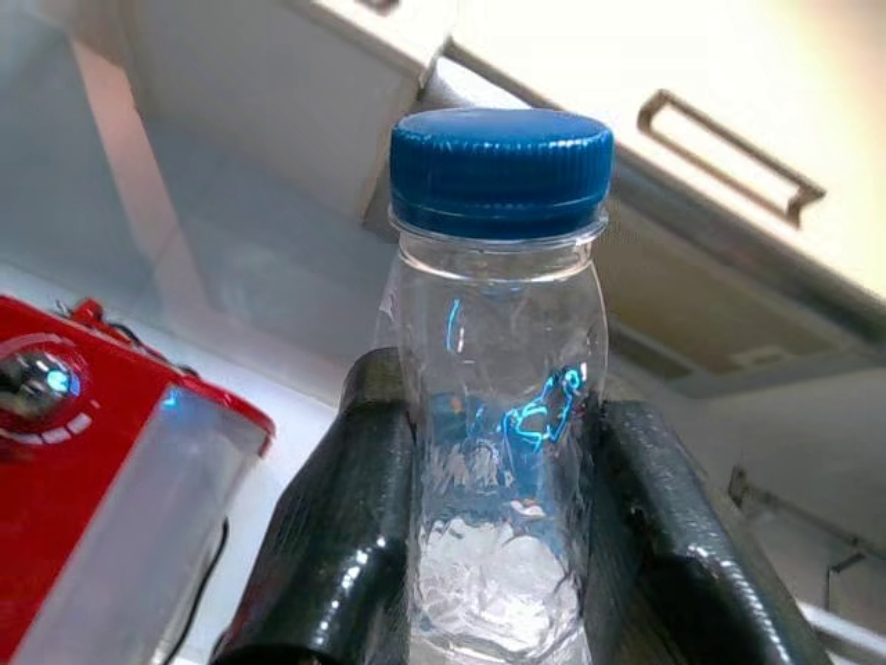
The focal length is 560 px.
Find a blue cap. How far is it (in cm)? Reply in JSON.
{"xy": [485, 173], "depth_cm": 6.5}
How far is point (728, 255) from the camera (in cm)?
50.4
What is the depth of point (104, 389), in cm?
36.9
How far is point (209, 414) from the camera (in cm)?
39.4
